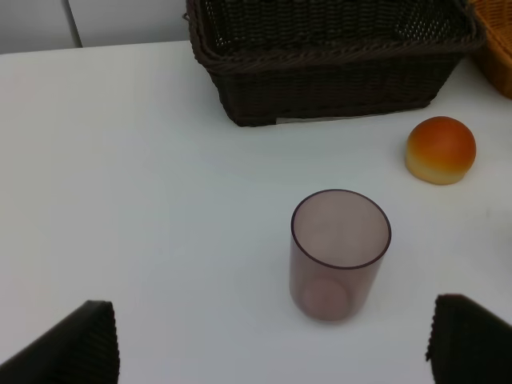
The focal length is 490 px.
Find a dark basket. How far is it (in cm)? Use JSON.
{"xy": [299, 59], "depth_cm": 45.2}
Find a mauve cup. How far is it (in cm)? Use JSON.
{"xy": [340, 228], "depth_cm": 38.2}
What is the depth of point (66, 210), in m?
0.46
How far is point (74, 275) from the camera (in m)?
0.42
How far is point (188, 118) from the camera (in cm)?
54.7
